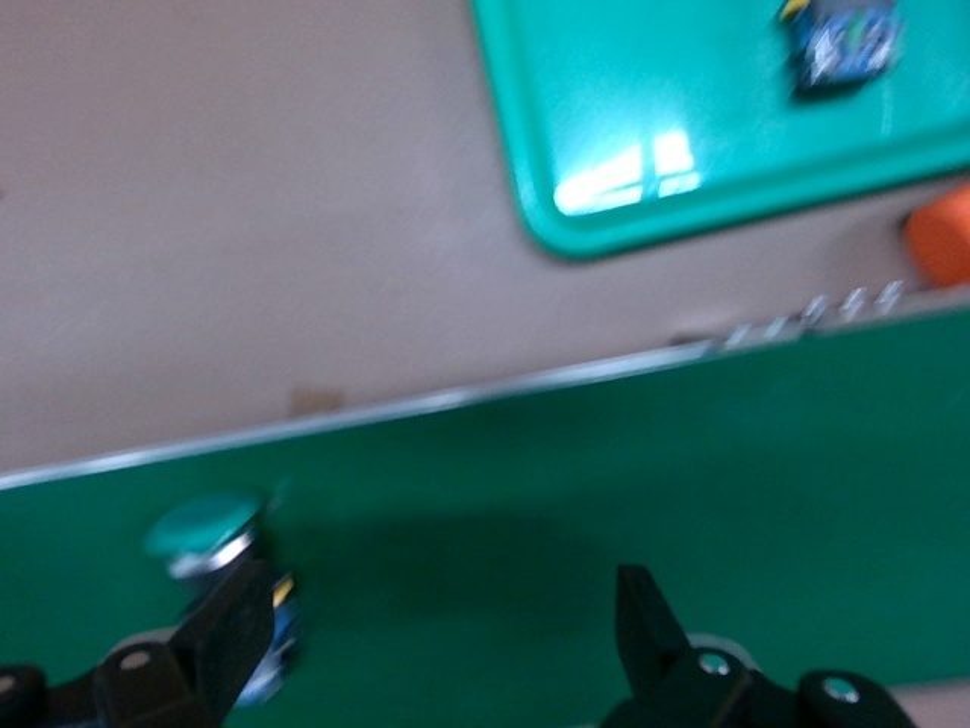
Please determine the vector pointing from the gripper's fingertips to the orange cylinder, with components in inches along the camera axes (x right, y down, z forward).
8.3, -4.8, 3.7
